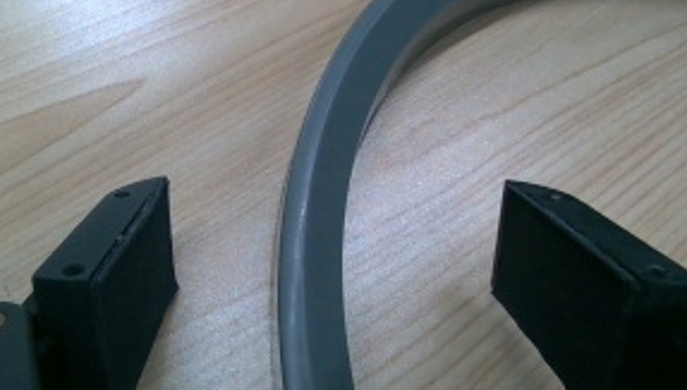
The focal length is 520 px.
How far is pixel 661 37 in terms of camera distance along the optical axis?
0.550ft

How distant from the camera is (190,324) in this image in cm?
10.0

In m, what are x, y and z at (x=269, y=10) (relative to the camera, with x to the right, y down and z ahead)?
(-0.021, -0.053, 0.147)

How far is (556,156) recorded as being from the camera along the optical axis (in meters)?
0.14

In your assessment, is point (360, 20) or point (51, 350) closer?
point (51, 350)

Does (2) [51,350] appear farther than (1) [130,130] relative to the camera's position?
No

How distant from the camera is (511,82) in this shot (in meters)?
0.15

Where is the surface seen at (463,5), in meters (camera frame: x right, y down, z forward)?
(0.032, -0.052, 0.145)

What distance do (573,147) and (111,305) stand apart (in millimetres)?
119

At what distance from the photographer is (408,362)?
0.342 feet

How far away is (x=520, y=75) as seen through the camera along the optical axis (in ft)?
0.49

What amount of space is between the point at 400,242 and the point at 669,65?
0.346 ft

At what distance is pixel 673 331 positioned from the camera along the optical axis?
66 mm

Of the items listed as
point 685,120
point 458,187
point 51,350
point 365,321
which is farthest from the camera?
point 685,120

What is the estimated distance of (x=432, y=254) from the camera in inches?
4.60

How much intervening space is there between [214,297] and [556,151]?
0.303 ft

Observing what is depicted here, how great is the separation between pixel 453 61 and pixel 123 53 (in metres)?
0.09

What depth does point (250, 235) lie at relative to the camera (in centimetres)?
11.2

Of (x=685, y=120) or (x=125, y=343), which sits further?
(x=685, y=120)

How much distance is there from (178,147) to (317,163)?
1.48 inches

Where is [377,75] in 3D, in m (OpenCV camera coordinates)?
(0.007, -0.027, 0.119)

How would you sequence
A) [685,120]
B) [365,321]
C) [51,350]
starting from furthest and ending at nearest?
[685,120]
[365,321]
[51,350]

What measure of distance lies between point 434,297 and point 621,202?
0.06m
